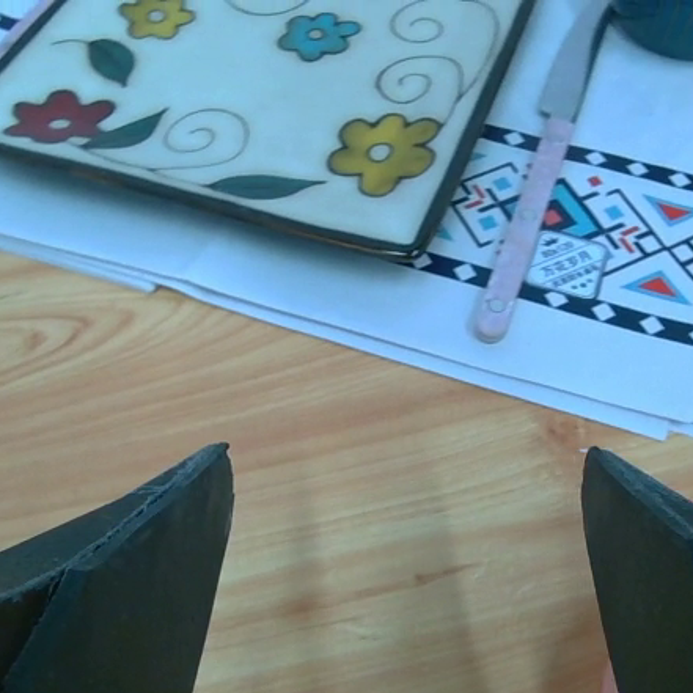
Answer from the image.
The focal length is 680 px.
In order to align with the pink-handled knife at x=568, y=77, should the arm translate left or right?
right

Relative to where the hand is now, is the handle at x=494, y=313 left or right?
right

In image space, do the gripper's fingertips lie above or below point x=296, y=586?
above

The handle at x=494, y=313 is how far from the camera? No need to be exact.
247 millimeters

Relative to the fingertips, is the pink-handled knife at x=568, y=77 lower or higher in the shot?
higher

